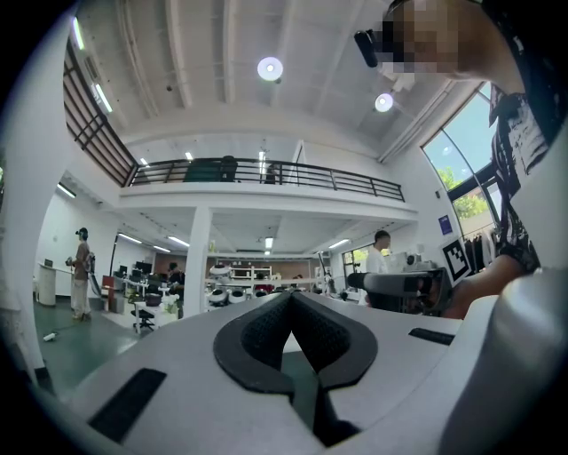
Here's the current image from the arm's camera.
Find the distance between the spot at (293, 229) and the spot at (338, 139). I need it in m. Leave out the unit. -> 3.39
Quick one: the spot at (286, 156) or the spot at (391, 183), which is farther out from the camera? -> spot at (286, 156)
Work out which of the spot at (256, 170) and the spot at (293, 229) is closer to the camera. -> spot at (256, 170)
More than 2.3 meters between the camera and the spot at (338, 139)? -> Yes
